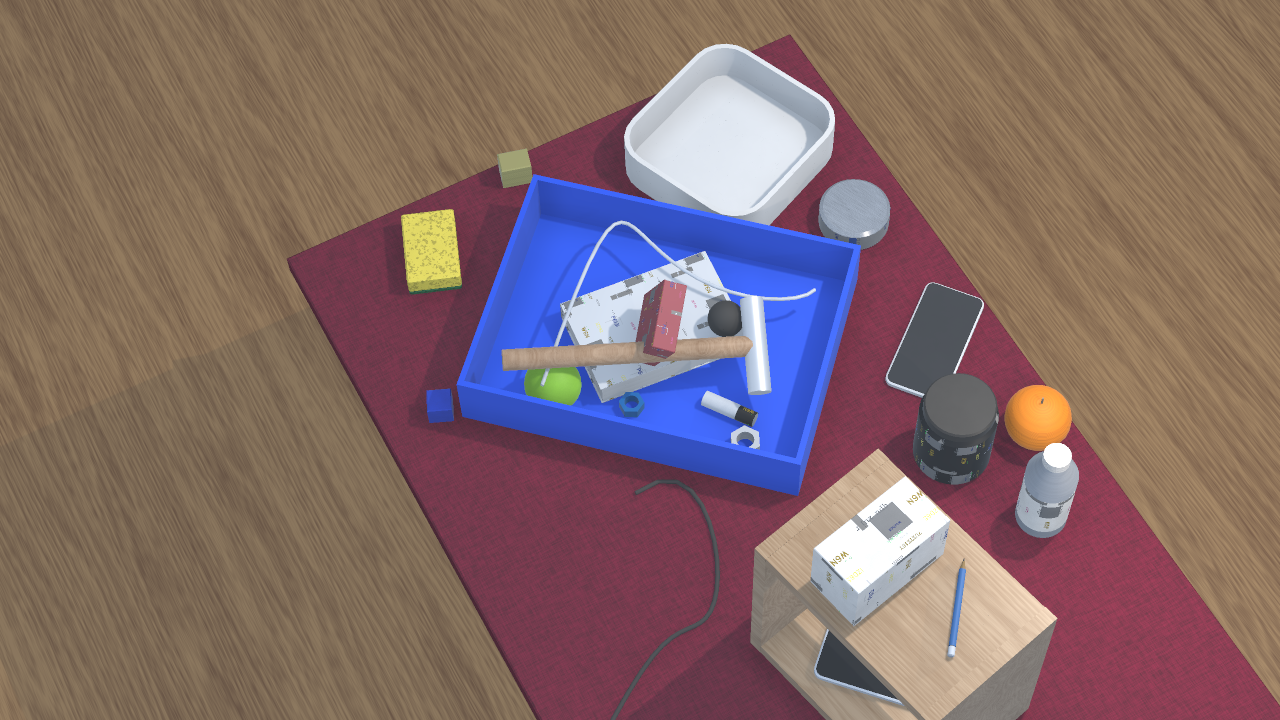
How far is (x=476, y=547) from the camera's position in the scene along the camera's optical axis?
259.4cm

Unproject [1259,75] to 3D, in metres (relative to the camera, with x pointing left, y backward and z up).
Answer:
(-0.995, -3.708, 0.457)

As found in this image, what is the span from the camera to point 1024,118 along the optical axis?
367.6cm

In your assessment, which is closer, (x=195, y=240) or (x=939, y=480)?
(x=939, y=480)

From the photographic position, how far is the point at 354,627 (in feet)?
10.675

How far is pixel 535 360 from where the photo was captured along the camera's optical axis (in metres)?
2.609

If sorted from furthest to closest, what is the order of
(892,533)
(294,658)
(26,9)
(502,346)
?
1. (26,9)
2. (294,658)
3. (502,346)
4. (892,533)

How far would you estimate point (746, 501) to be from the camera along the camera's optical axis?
2.615 m

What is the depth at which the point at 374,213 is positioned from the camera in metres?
3.611

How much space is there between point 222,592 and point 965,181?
130.4 centimetres

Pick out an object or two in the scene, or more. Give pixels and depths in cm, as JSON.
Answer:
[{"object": "box", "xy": [661, 319], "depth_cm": 260.0}]

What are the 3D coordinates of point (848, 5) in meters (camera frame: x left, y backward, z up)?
(-0.343, -3.800, 0.583)

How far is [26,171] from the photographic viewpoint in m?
3.668

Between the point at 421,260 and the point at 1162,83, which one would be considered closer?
the point at 421,260

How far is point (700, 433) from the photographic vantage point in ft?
8.720

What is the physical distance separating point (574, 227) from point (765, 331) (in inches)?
11.94

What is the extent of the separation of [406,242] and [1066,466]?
2.735ft

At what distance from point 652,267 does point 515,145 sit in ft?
3.117
